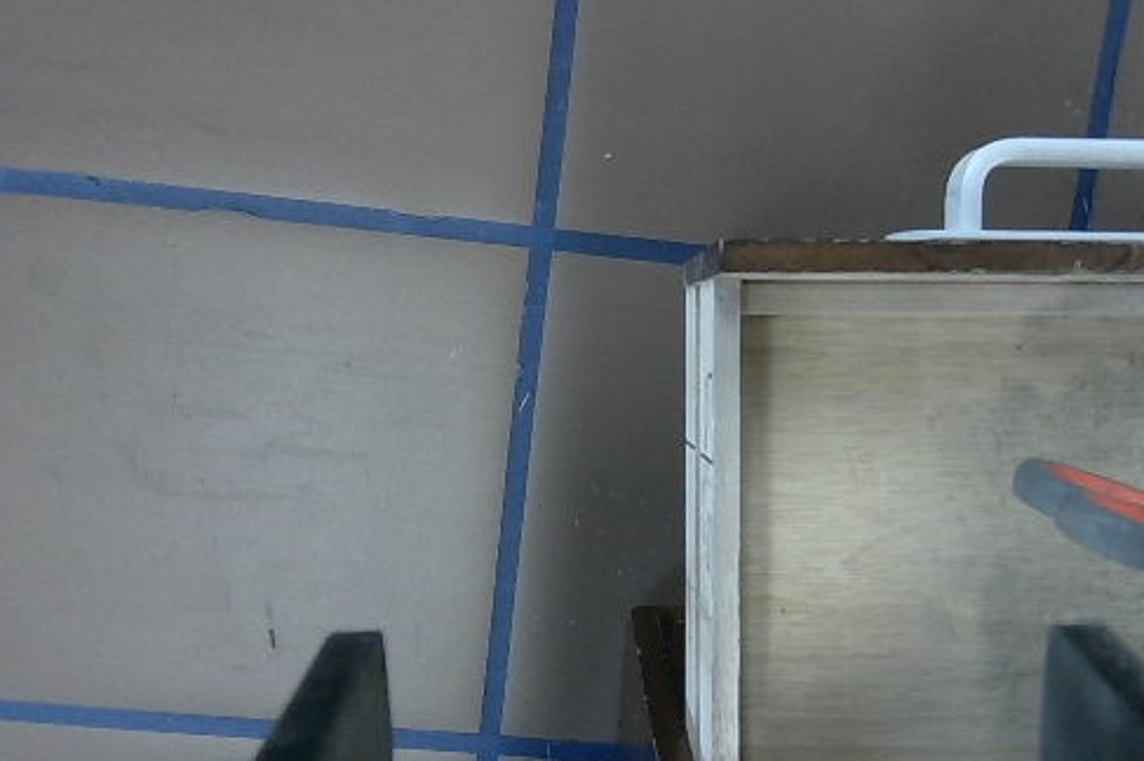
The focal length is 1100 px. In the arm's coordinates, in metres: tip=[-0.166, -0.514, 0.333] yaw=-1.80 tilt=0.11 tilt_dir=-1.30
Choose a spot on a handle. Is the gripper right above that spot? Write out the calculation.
Handle: pixel (1018, 151)
Going straight down, the gripper lands at: (609, 345)
Offset right in the picture ~ 0.124 m
Offset up in the picture ~ 0.076 m
Picture right, in the arm's axes = (cos(yaw), sin(yaw)) = (cos(-1.80), sin(-1.80)) = (-0.227, -0.974)
Picture up, in the arm's axes = (-sin(yaw), cos(yaw)) = (0.974, -0.227)
Move = offset right * picture right + offset up * picture up = 0.124 * (-0.227, -0.974) + 0.076 * (0.974, -0.227) = (0.046, -0.138) m
Goal = tip + move = (-0.166, -0.514) + (0.046, -0.138) = (-0.120, -0.652) m
Distance to move = sqrt(0.046**2 + (-0.138)**2) = 0.145 m
Lined up (within 0.02 m)? 0.145 >= 0.02, so no
